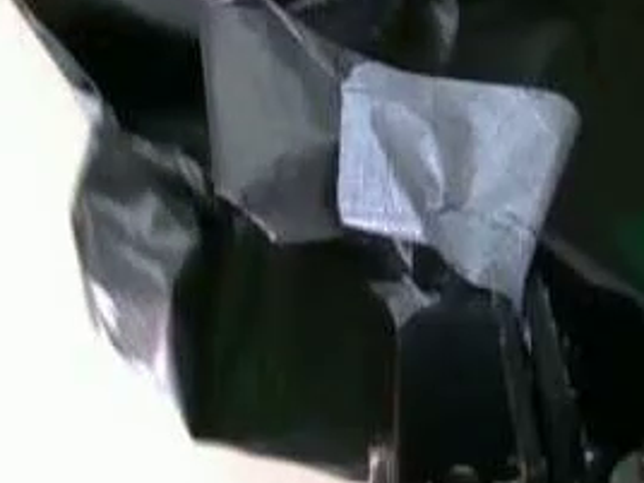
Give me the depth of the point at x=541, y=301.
12.0 centimeters
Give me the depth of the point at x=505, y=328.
11.9 centimeters
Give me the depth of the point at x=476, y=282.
12.7 centimeters
